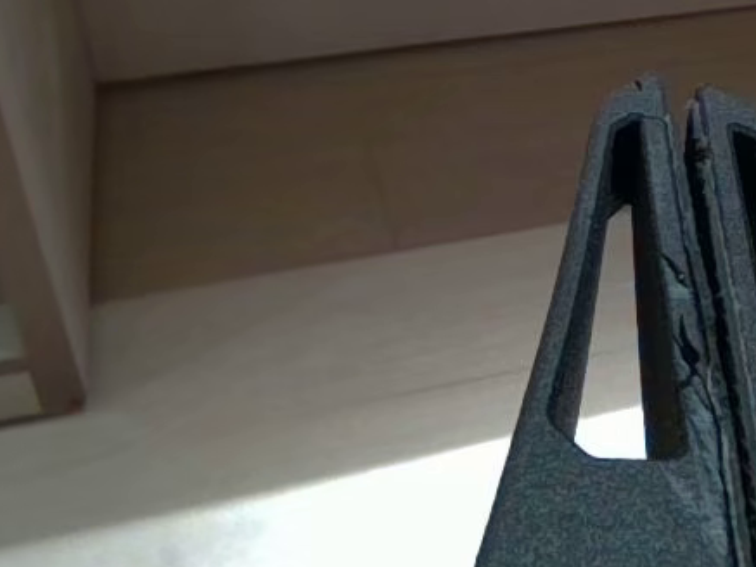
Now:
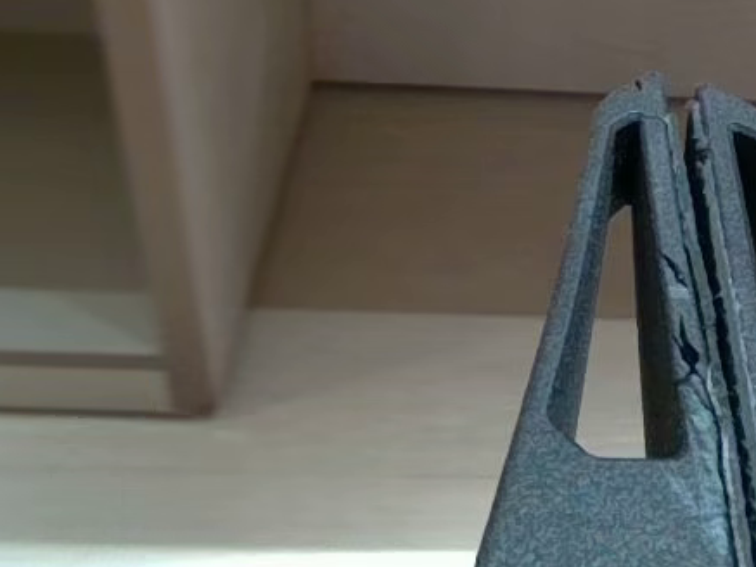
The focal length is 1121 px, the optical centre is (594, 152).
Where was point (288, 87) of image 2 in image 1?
[79, 89]
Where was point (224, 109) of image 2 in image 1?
[38, 106]
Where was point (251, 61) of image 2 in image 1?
[48, 60]
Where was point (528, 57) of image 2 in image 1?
[310, 25]
